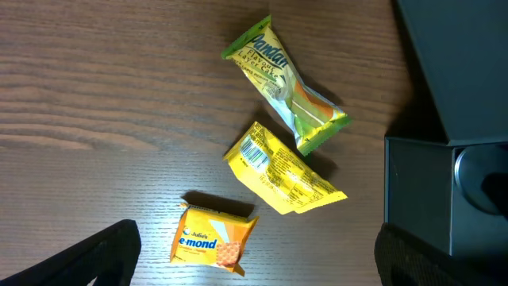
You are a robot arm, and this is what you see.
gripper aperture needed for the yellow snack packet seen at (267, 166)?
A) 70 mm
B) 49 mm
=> B)
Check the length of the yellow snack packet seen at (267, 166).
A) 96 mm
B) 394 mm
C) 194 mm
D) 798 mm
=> A)
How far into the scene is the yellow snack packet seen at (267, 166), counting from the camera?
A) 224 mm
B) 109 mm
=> A)
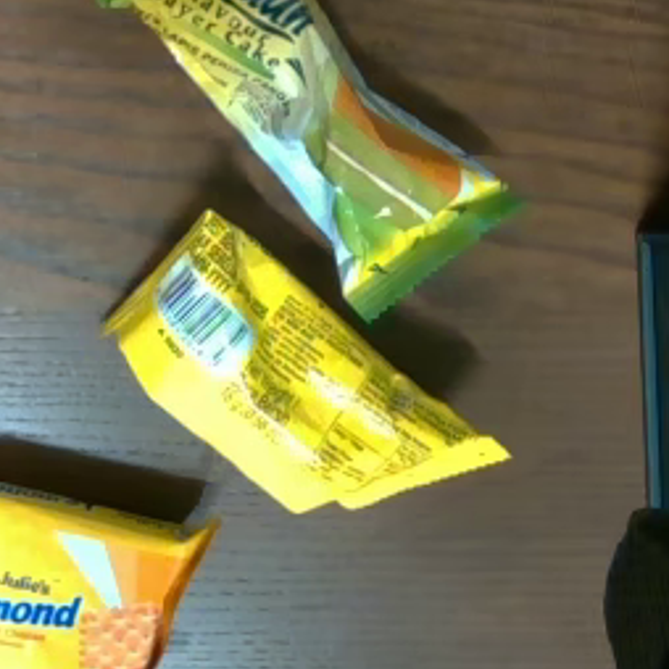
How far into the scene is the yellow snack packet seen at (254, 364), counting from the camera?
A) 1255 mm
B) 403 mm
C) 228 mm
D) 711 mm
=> C)
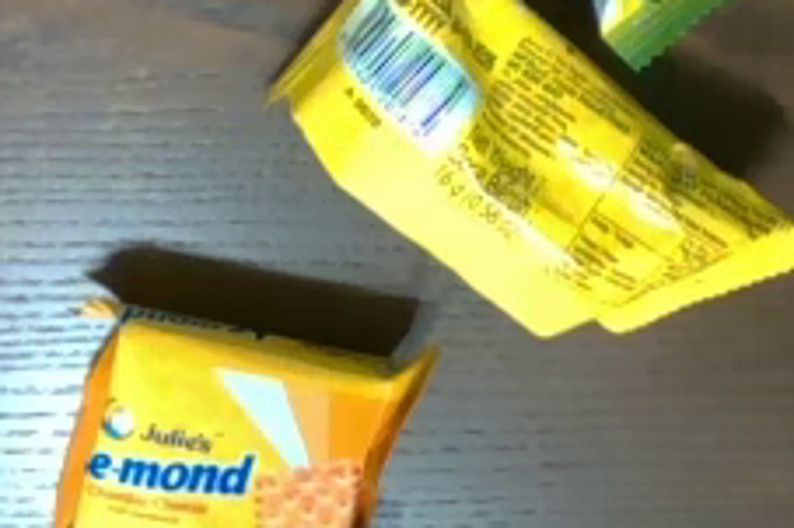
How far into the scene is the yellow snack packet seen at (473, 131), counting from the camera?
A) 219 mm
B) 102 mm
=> A)
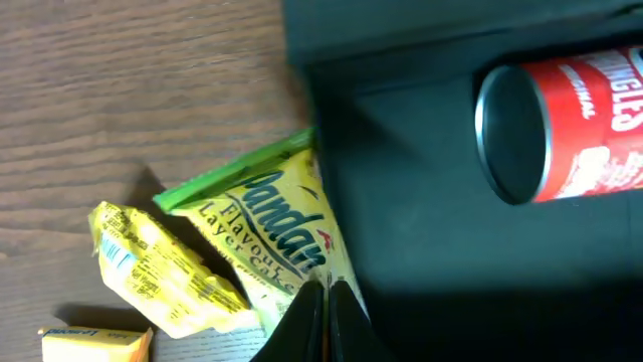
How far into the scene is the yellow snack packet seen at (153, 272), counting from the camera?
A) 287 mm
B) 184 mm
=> B)
